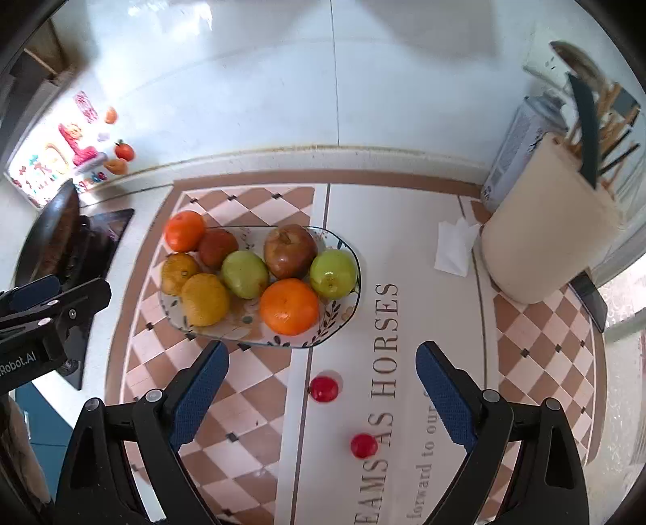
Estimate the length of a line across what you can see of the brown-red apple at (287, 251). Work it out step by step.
Actual size ≈ 6.2 cm
Edges: (263, 253), (318, 250)
Size in the image = √((318 − 263)² + (253 − 250)²) = 55 px
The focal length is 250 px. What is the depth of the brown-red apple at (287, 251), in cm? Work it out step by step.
Depth = focal length × actual size ÷ size in the image = 250 × 6.2 ÷ 55 = 28.2 cm
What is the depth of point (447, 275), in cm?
30.9
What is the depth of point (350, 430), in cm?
23.7
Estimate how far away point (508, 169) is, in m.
0.267
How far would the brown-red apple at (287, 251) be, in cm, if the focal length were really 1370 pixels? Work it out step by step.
Depth = focal length × actual size ÷ size in the image = 1370 × 6.2 ÷ 55 = 154.4 cm
